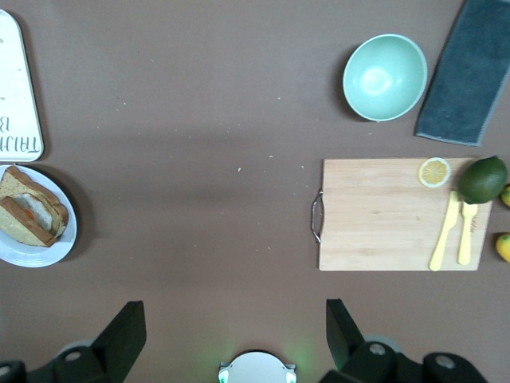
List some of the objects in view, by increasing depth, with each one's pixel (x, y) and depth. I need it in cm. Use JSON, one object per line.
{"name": "green avocado", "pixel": [485, 179], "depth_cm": 52.1}
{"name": "turquoise bowl", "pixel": [386, 76], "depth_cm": 53.1}
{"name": "dark blue towel", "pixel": [468, 79], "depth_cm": 53.6}
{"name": "yellow lemon", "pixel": [435, 171], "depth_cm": 57.6}
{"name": "bread sandwich", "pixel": [31, 214], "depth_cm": 58.7}
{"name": "yellow knife", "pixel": [468, 211], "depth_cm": 59.2}
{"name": "white tray", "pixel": [21, 140], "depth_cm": 59.7}
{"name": "yellow knife", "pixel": [452, 214], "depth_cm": 60.0}
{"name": "wooden cutting board", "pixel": [378, 215], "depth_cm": 60.7}
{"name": "white plate", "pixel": [12, 251], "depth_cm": 64.5}

